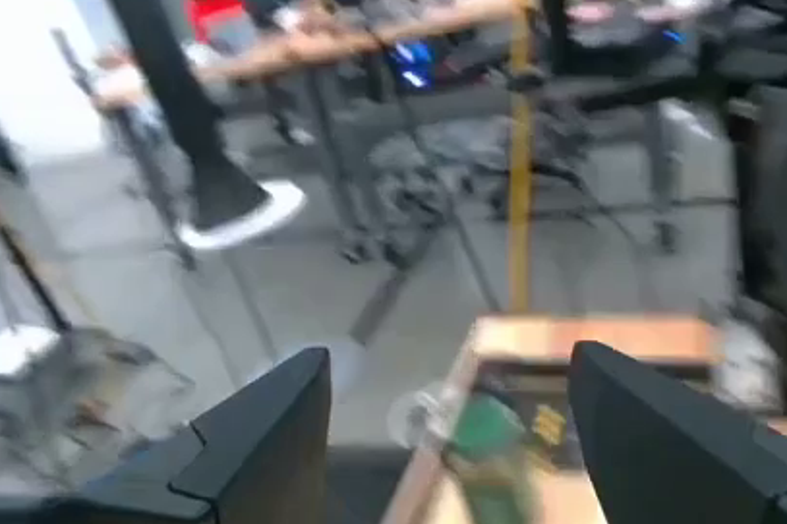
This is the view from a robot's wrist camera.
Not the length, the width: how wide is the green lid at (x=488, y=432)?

That'd be about 3.7 cm.

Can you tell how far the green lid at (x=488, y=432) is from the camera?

39.9 cm or so.

